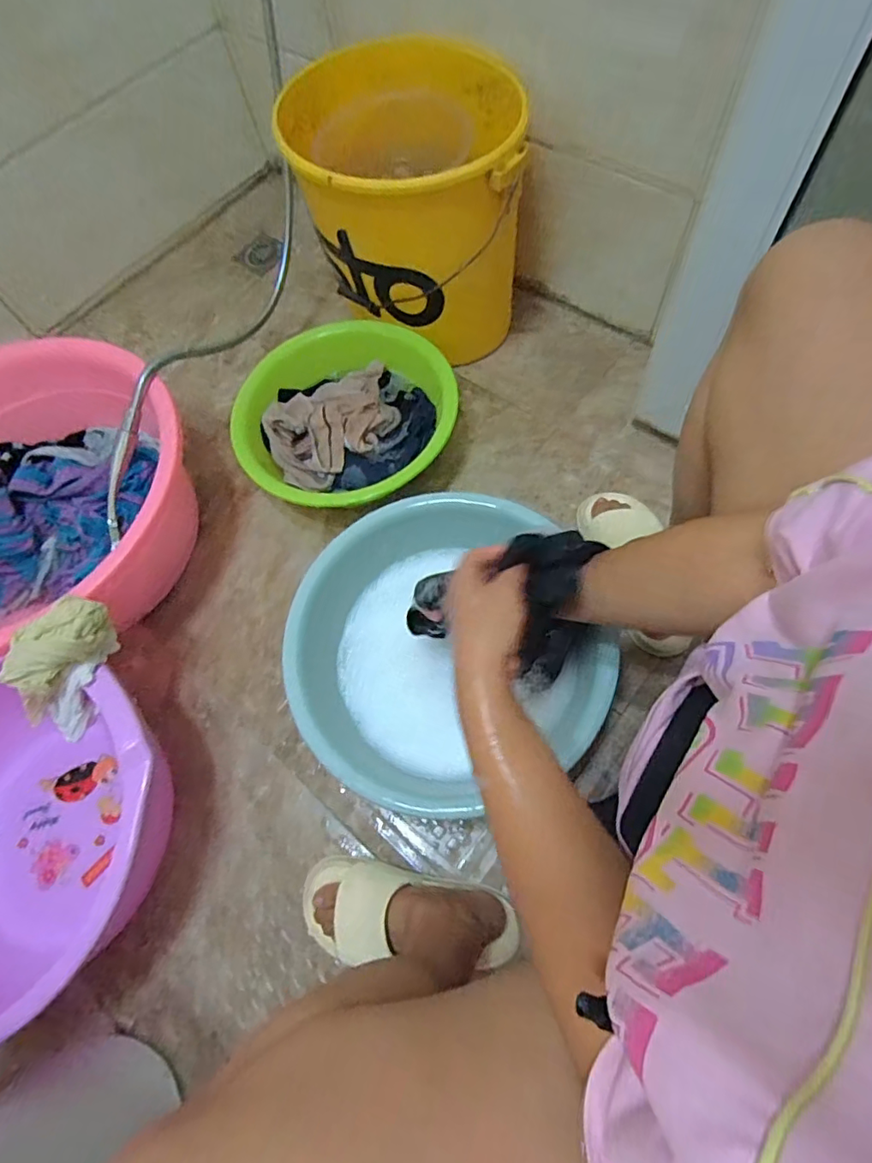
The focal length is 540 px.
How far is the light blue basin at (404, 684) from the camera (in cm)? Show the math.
Edges: (281, 656), (619, 656)
Actual size ~ 43.3 cm
Size in pixels = 619 - 281 = 338 px
Distance = focal length * actual size / size in pixels = 540 * 43.3 / 338 = 69.2 cm
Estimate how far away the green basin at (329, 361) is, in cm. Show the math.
Edges: (230, 414), (458, 414)
Actual size ~ 35.7 cm
Size in pixels = 458 - 230 = 228 px
Distance = focal length * actual size / size in pixels = 540 * 35.7 / 228 = 84.6 cm
